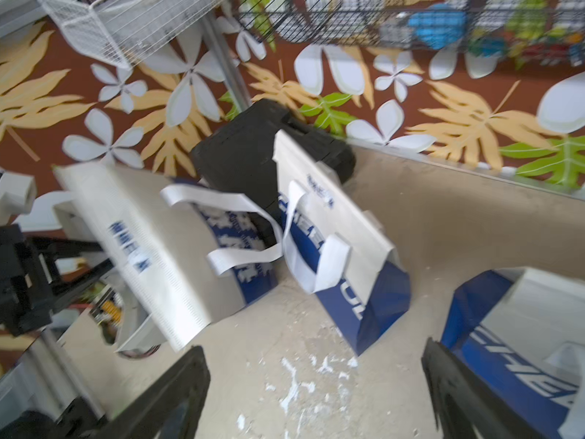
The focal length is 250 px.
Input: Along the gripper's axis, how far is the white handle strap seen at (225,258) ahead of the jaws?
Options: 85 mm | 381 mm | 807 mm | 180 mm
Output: 180 mm
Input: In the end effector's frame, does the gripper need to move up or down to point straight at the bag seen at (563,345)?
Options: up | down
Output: down
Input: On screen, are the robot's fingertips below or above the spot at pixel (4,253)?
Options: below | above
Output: below
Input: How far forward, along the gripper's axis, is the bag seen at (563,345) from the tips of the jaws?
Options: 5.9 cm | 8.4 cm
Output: 5.9 cm
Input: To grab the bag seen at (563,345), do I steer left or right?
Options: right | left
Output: right
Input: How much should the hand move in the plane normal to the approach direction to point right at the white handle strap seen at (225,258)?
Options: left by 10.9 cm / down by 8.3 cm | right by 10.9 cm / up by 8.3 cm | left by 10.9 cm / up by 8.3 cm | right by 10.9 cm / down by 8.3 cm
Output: left by 10.9 cm / down by 8.3 cm
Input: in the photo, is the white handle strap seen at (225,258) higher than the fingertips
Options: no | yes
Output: yes
